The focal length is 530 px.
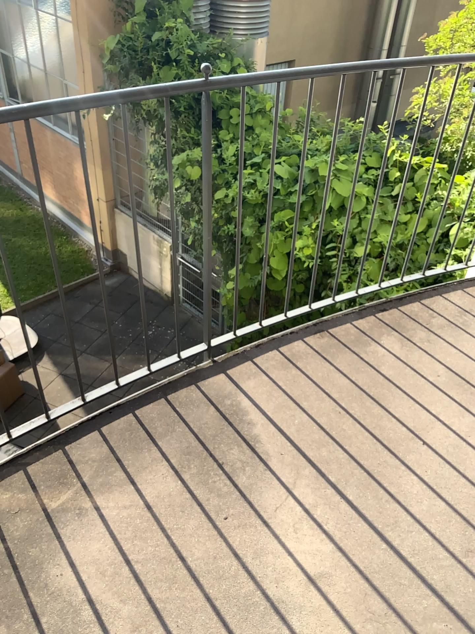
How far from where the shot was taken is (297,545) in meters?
1.50

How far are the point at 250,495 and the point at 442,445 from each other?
696 mm

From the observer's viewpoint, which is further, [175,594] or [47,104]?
[175,594]

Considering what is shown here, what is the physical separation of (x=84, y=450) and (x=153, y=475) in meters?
0.25

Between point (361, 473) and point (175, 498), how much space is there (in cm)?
60

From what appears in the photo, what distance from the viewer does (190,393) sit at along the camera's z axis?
1935 mm

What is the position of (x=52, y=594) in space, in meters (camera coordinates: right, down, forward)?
(-0.48, 0.71, 1.35)

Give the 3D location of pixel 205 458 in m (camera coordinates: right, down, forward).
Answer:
(-0.11, 0.46, 1.71)

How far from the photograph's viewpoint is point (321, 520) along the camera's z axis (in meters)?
1.56

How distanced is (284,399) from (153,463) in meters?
0.53

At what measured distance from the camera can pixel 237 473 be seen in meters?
1.67

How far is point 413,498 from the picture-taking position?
5.37ft

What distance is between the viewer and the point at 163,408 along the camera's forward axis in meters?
1.86

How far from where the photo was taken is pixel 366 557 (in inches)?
58.3

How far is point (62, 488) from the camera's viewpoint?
1.60 m

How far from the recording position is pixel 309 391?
1.98 m

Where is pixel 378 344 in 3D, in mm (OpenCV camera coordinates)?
(581, 120, 2199)

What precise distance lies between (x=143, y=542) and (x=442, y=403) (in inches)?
45.9

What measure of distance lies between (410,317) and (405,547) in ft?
3.59
